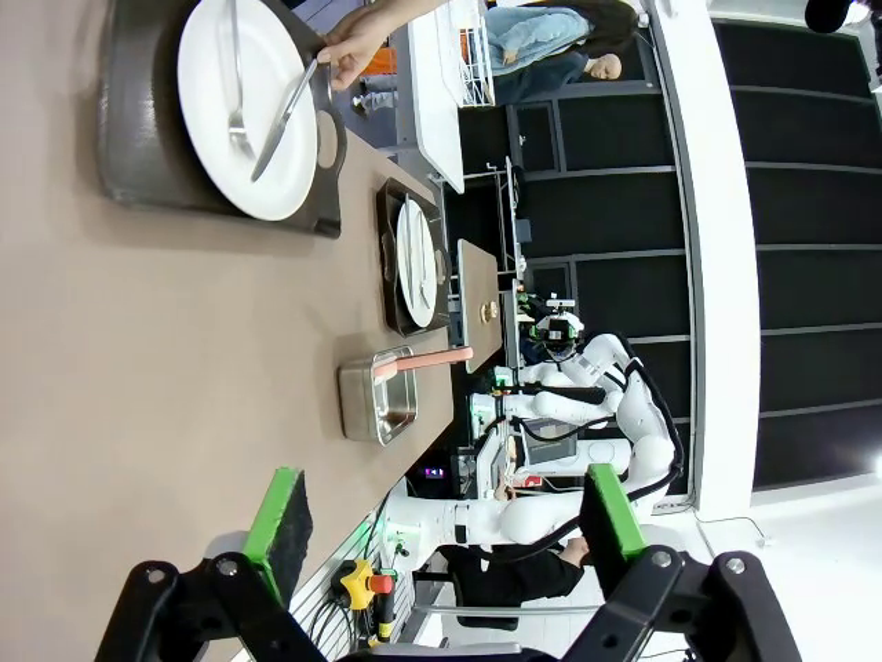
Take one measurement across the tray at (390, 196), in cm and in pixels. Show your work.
Actual size ≈ 28.5 cm
Edge pixels: (410, 189), (421, 332)
Apparent size = √((421 − 410)² + (332 − 189)²) = 143 px
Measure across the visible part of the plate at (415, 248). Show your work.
Actual size ≈ 25.6 cm
Edge pixels: (409, 199), (423, 328)
Apparent size = √((423 − 409)² + (328 − 199)²) = 130 px
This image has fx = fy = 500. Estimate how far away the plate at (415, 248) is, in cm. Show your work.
Distance from the camera = focal length × actual size ÷ apparent size = 500 × 25.6 ÷ 130 = 98.5 cm
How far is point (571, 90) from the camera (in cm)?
414.2
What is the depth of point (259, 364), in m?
0.484
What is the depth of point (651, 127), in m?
3.959
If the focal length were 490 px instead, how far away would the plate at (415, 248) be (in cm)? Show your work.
Distance from the camera = focal length × actual size ÷ apparent size = 490 × 25.6 ÷ 130 = 96.5 cm
